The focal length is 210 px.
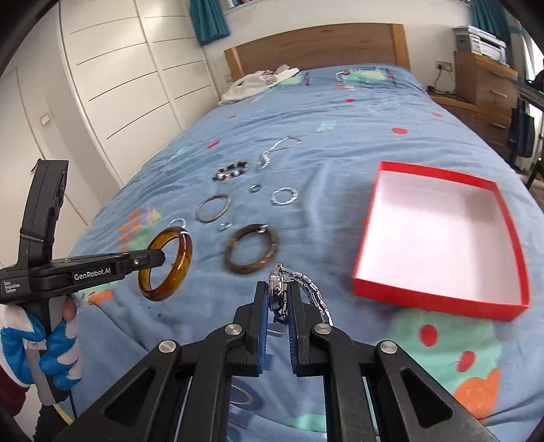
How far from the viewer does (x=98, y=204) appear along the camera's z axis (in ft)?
4.452

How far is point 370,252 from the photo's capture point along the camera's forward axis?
0.225 metres

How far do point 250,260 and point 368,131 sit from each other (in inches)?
16.86

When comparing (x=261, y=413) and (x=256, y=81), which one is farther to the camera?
(x=256, y=81)

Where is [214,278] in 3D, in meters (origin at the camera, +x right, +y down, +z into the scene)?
(-0.074, 0.073, 0.260)

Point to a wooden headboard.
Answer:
(317, 44)

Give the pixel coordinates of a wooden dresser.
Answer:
(487, 79)

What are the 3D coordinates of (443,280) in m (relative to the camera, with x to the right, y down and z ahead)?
(0.186, 0.061, 0.169)

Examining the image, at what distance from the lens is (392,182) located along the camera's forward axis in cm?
28.9

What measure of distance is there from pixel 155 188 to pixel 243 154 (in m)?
0.270

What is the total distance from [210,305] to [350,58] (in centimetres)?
184.7

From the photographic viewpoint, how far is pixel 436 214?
22.9 cm

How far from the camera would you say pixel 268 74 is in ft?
4.288

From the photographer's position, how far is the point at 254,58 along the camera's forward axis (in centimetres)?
149.3

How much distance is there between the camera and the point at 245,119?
786 millimetres

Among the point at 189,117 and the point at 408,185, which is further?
the point at 189,117

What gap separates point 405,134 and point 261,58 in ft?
5.483

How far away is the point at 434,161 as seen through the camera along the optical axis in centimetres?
30.9

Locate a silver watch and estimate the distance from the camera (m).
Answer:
(278, 291), 0.113 m

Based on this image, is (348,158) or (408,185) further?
(348,158)
